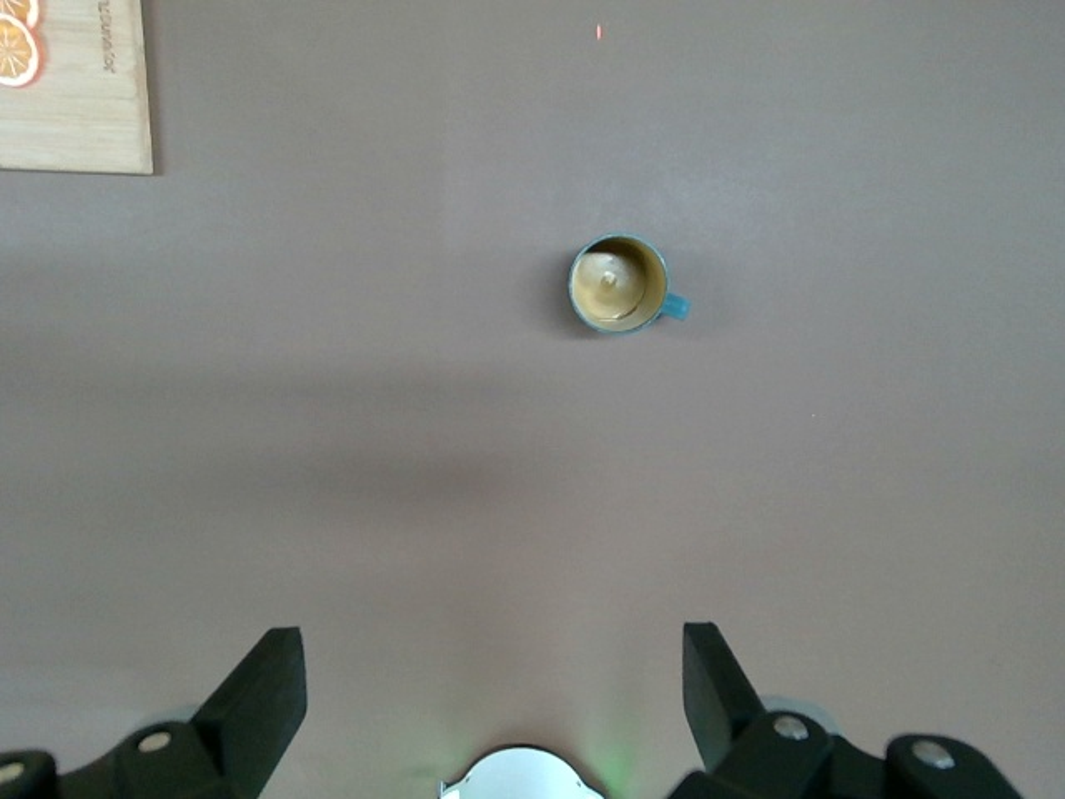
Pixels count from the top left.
<question>With x increasing rightward, is the step dx from the image centre to the cutting board at <79, 120> positive?</question>
<answer>no</answer>
<question>To centre the cutting board at <79, 120> in the shot, which way should the camera pan, right or left?</question>
<answer>left</answer>
